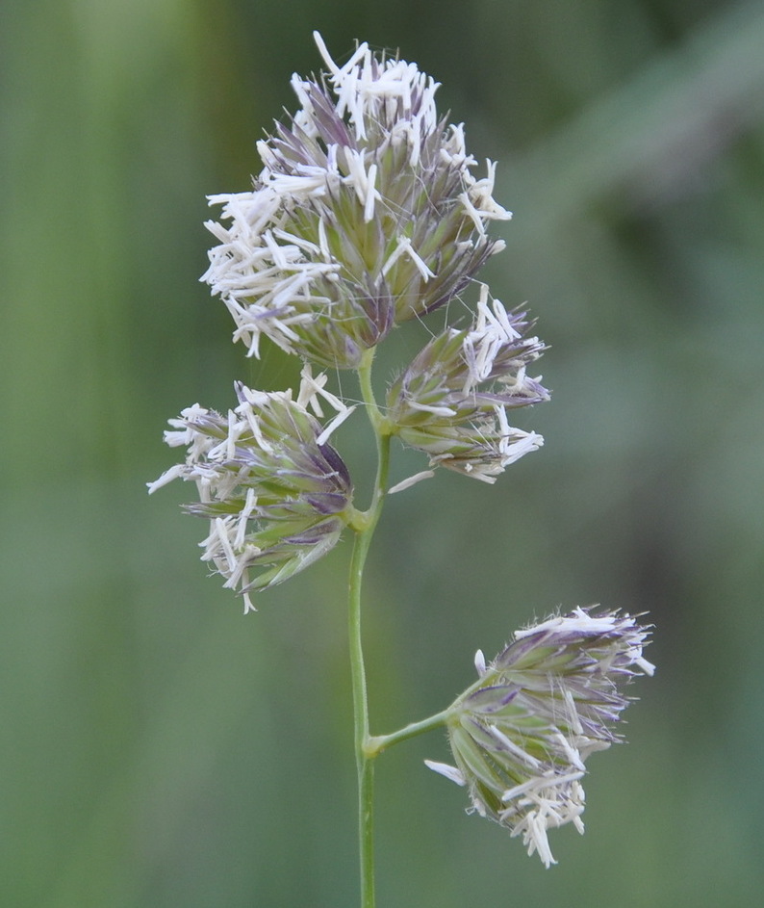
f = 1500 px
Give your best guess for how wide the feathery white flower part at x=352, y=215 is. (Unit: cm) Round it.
2 cm.
